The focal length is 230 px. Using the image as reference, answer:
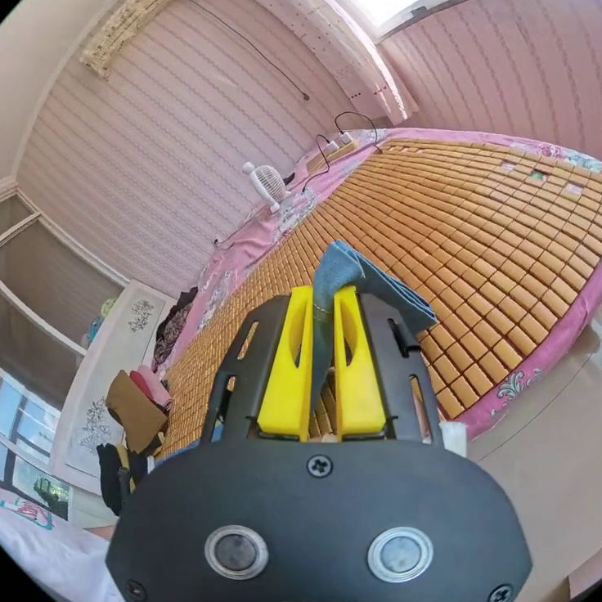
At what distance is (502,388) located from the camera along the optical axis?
21.0 centimetres

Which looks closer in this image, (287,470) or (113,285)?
(287,470)

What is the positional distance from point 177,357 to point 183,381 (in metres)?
0.336

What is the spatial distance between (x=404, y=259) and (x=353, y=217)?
26.9cm

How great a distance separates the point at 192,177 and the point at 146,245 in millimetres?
771

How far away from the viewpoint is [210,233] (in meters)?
1.924

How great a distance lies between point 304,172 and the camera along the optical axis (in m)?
1.270

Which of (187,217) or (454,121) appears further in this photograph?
(187,217)

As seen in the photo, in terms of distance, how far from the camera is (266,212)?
4.463ft

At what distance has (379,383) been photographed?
67 mm

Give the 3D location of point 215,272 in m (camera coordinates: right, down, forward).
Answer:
(-0.589, -0.186, 1.511)

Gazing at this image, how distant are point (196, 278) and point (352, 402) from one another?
2179 millimetres

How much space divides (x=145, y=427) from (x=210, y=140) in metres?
1.913

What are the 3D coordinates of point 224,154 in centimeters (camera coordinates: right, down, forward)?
(-63.5, -115.5, 155.4)

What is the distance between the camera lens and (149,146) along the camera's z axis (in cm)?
135.6

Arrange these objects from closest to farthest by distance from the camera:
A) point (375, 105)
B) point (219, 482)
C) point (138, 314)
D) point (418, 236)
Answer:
point (219, 482), point (418, 236), point (375, 105), point (138, 314)

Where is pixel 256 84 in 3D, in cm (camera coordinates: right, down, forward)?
(-38.5, -164.5, 126.2)

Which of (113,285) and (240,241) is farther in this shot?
(113,285)

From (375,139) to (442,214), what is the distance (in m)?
0.685

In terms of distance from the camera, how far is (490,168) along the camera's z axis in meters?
0.327

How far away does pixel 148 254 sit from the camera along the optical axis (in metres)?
1.883

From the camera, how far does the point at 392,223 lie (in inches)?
19.05

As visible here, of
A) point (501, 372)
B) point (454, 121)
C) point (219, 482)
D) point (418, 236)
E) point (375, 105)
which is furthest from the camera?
point (375, 105)
